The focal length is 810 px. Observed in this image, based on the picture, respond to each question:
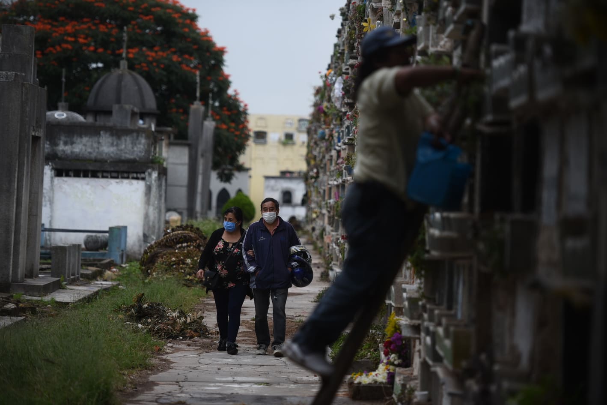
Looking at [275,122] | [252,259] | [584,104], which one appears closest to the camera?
[584,104]

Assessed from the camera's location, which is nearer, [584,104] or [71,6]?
[584,104]

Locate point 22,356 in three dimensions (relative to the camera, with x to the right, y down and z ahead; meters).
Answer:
(-2.51, 1.37, 7.21)

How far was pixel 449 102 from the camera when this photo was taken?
4.53m

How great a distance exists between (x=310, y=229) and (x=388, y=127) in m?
35.9

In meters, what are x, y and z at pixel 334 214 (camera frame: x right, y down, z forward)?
(0.72, 0.27, 19.02)

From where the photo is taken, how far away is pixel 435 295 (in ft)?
20.0

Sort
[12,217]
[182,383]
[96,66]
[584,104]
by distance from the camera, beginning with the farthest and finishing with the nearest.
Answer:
[96,66] > [12,217] > [182,383] > [584,104]

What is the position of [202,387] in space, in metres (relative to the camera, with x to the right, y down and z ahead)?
(-0.95, 1.74, 7.64)

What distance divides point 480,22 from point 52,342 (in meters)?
5.15

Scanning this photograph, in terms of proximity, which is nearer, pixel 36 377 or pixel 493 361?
pixel 493 361

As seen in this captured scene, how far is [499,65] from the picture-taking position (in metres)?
3.87

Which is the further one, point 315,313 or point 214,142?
point 214,142

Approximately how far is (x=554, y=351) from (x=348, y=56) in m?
10.9

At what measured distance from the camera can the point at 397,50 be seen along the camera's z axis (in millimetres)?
4762

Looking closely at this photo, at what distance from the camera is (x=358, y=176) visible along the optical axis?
4.66 metres

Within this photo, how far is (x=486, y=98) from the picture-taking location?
4086mm

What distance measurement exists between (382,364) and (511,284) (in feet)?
12.0

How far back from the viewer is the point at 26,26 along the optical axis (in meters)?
13.3

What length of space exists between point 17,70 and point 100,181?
1076 cm

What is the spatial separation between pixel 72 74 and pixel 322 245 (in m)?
16.4

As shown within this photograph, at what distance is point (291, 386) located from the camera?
7820mm

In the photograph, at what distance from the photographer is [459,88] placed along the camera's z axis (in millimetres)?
4426
